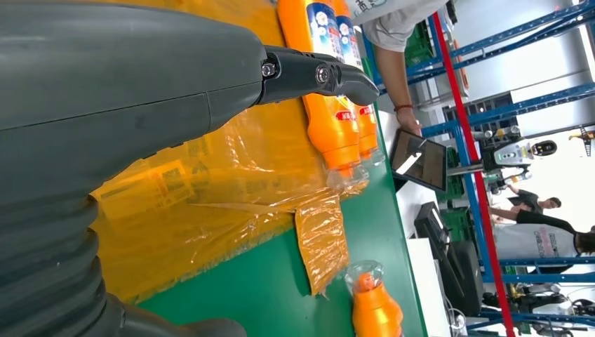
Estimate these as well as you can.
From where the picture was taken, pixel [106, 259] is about 20.6 centimeters away.
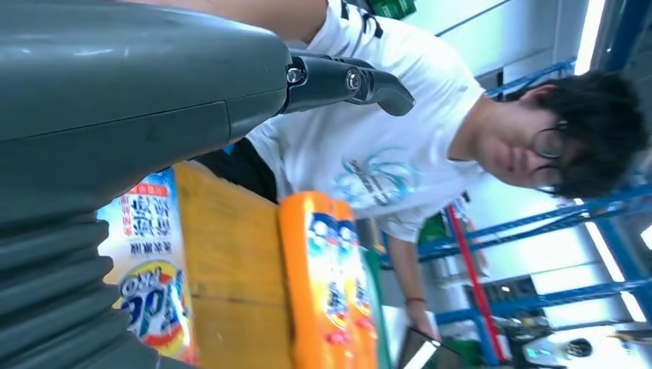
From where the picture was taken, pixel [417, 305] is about 88.3 centimeters away.
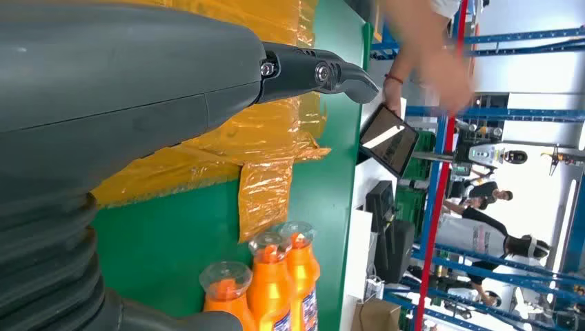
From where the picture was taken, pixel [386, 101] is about 89.5 centimeters away.
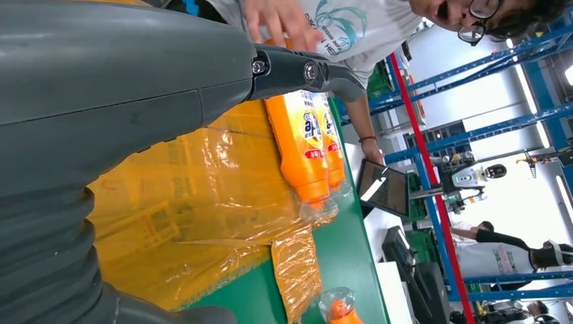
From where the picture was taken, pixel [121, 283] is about 22.8 centimeters away.
